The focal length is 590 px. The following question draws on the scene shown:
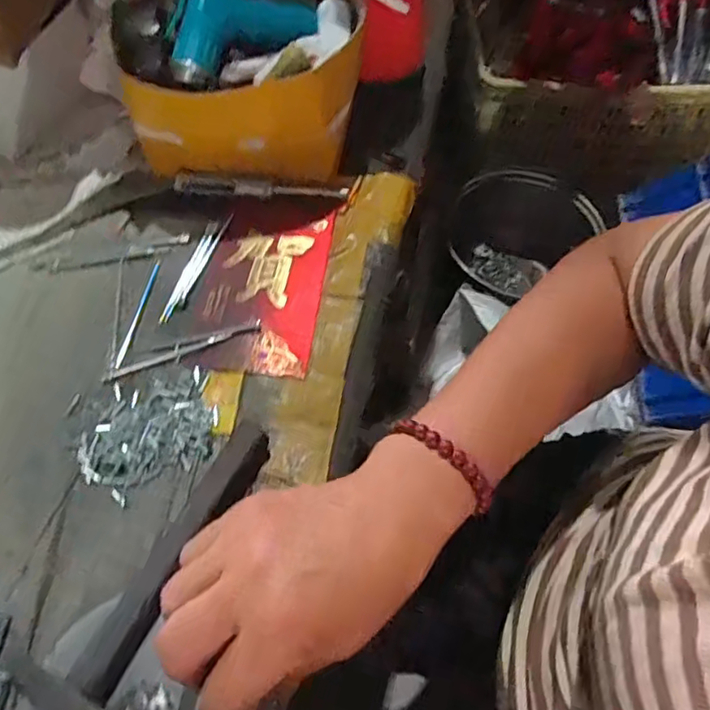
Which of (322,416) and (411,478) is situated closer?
(411,478)

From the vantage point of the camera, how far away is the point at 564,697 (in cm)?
35.1

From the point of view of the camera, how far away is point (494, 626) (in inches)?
17.35

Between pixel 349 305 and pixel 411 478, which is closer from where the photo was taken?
pixel 411 478

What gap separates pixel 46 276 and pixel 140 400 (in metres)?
0.140

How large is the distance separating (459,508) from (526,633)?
15.6 centimetres

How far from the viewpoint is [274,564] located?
25.6cm

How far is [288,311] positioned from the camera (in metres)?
0.416

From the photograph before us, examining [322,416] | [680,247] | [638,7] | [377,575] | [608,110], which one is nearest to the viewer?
[377,575]

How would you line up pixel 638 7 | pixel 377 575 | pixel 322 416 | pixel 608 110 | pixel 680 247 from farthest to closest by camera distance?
pixel 608 110
pixel 638 7
pixel 322 416
pixel 680 247
pixel 377 575

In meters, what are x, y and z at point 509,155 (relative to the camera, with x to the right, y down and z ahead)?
(0.351, -0.452, 1.342)

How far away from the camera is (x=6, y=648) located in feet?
1.025

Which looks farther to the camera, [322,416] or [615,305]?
[322,416]

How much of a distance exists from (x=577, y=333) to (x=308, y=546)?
189 millimetres

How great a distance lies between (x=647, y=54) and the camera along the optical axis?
114.7 centimetres

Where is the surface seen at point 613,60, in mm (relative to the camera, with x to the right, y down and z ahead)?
(498, -567, 1140)

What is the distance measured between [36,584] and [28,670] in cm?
4.6

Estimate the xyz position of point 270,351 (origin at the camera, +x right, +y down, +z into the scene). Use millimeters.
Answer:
(-57, -2, 402)

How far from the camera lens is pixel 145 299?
1.410ft

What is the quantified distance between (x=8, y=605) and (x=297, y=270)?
0.894 feet

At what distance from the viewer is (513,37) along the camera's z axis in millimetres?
1141

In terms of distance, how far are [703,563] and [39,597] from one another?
0.334 m

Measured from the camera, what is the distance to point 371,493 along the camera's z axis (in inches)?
11.08
